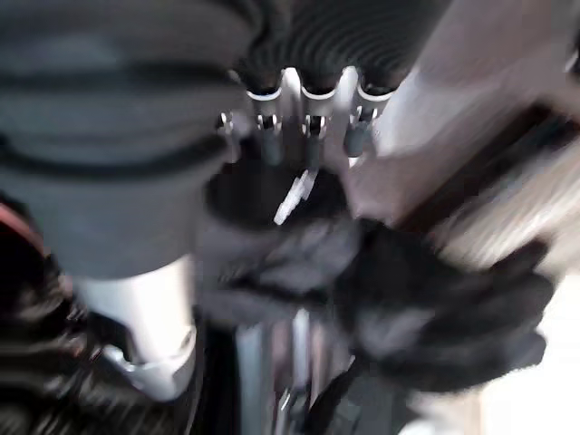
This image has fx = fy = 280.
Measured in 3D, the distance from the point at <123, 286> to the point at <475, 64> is 518 millimeters.
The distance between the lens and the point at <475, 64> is 400 millimeters.
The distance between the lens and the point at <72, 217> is 57 millimeters.
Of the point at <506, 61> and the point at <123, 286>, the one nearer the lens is the point at <123, 286>.
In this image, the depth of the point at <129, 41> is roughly 40 millimeters.
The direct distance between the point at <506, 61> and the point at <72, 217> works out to 552 millimeters.
